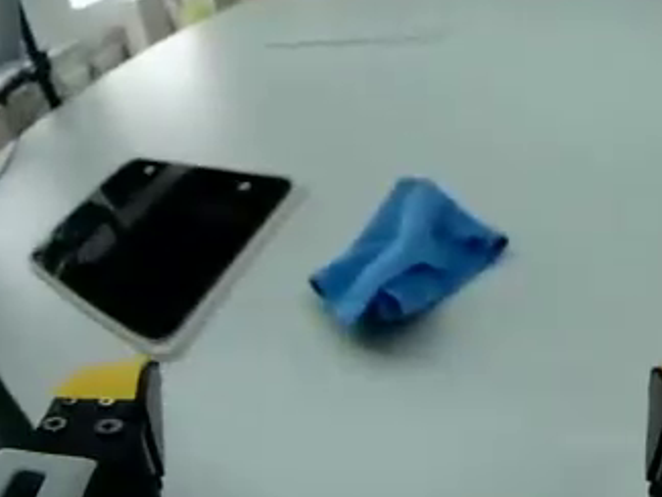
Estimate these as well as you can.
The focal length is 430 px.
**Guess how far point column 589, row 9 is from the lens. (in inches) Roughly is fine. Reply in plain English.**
Maybe 20 inches.

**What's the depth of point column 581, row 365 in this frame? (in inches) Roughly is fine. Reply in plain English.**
Approximately 7 inches.

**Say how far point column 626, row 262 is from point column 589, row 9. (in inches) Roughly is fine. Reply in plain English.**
I get 21 inches.

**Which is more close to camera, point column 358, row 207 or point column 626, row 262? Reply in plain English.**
That would be point column 626, row 262.

